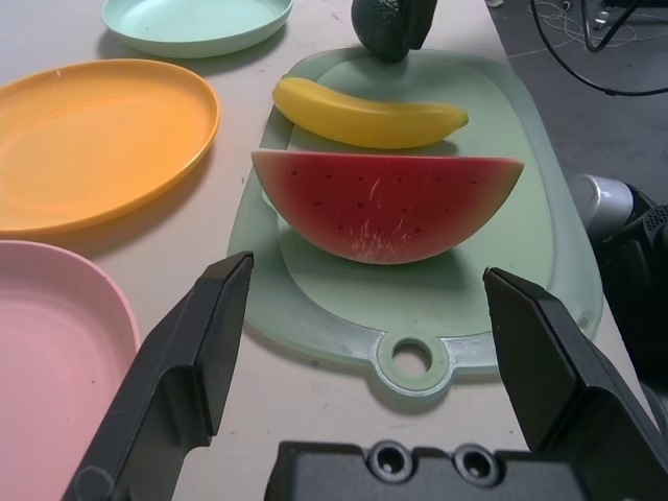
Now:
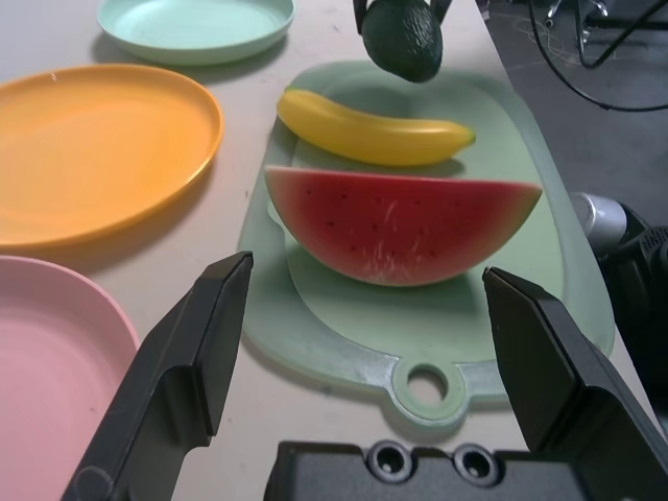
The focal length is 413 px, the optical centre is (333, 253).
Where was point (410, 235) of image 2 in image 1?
[395, 213]
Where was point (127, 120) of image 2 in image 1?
[130, 113]
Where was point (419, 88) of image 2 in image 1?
[412, 71]
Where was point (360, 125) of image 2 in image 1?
[353, 110]
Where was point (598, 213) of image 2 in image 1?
[603, 194]
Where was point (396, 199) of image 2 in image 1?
[379, 178]
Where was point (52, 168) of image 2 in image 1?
[58, 160]
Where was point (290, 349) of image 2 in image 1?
[280, 325]
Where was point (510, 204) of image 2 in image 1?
[493, 179]
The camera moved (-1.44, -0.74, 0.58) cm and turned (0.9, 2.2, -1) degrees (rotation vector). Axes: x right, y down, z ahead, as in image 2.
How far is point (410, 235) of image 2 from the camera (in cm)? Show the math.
Match in image 1: (395, 213)
Lens distortion: small
With the camera's turn undone = (395, 213) rotated by (-0.9, -2.2, 1) degrees = (379, 221)
Parallax in x = 379 − 410 = -31 px
Pixels from centre = 379 − 333 = 46 px
Depth = (focal length × move right − pixels from centre × move ahead) ÷ parallax = (413 × (-1.44) − 46 × 0.58) ÷ (-31) = (-594.72 − 26.68) ÷ (-31) = -621.4 ÷ (-31) = 20.0 cm
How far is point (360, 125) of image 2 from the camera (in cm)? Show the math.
Match in image 1: (353, 110)
Lens distortion: small
With the camera's turn undone = (353, 110) rotated by (-0.9, -2.2, 1) degrees = (339, 118)
Parallax in x = 339 − 360 = -21 px
Pixels from centre = 339 − 333 = 6 px
Depth = (focal length × move right − pixels from centre × move ahead) ÷ parallax = (413 × (-1.44) − 6 × 0.58) ÷ (-21) = (-594.72 − 3.48) ÷ (-21) = -598.2 ÷ (-21) = 28.5 cm
